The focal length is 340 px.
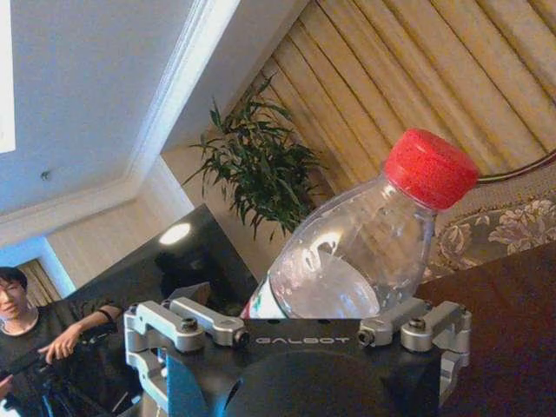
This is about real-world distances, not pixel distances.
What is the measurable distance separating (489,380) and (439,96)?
6.813 feet

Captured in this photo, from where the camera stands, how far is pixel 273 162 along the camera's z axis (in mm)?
2232

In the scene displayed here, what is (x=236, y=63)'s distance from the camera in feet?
7.988

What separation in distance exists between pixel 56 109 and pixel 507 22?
257.6 cm

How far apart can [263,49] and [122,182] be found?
1988mm

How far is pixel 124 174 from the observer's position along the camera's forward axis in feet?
11.295

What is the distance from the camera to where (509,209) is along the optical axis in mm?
1417

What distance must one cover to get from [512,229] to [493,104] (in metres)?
0.916

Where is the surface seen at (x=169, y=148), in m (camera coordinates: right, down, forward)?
(-0.919, -0.551, 2.981)

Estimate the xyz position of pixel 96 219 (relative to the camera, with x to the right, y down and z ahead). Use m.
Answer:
(-1.742, 0.085, 3.315)

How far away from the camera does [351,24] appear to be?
2.265 m

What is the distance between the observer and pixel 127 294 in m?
2.543

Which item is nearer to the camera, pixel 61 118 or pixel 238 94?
pixel 61 118

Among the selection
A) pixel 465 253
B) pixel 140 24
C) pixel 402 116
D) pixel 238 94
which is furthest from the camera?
pixel 238 94

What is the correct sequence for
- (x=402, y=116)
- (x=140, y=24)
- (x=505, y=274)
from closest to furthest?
(x=505, y=274) → (x=140, y=24) → (x=402, y=116)

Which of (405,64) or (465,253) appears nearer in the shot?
(465,253)

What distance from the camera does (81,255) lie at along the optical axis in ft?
10.267

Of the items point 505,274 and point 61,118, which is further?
point 61,118

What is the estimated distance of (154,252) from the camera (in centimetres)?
261.1

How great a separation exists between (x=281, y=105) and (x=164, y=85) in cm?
94.5

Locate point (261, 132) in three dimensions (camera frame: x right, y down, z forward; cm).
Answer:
(-8.7, -54.4, 236.3)

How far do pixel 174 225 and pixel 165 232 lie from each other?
85 millimetres

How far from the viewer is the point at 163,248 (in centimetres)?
261.8
